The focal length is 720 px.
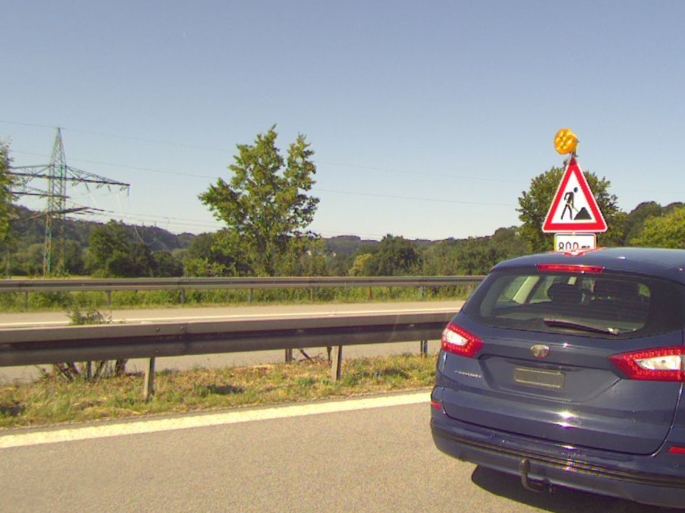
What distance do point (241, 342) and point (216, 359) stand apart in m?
2.77

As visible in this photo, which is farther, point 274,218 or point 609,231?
point 609,231

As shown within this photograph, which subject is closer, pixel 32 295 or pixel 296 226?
pixel 32 295

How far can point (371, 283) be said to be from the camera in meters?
26.2

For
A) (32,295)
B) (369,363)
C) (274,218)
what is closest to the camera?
(369,363)

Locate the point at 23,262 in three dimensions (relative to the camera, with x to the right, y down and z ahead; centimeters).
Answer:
(-901, 14, 2064)

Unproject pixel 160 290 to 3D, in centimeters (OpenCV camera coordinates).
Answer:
(-560, 101, 2235)

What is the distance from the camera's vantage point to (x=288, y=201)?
28.9m

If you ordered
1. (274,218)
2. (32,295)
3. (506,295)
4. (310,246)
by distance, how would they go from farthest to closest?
(274,218) → (310,246) → (32,295) → (506,295)

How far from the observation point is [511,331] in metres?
3.82

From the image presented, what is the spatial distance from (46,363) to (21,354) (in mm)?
1419

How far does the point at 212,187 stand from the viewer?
27.7 m

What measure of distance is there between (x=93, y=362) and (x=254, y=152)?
69.0 ft

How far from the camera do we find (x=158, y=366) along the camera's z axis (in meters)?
10.0

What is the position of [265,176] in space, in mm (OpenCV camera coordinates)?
(-2989, -3030, 28497)

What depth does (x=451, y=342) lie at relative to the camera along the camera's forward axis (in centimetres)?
422

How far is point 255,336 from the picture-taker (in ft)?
22.9

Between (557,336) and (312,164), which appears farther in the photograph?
(312,164)

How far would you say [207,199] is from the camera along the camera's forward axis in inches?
1094

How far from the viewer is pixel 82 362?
24.6 feet

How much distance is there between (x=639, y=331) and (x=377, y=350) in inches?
269

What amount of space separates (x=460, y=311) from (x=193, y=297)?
1689cm

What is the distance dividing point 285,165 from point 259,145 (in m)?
1.27
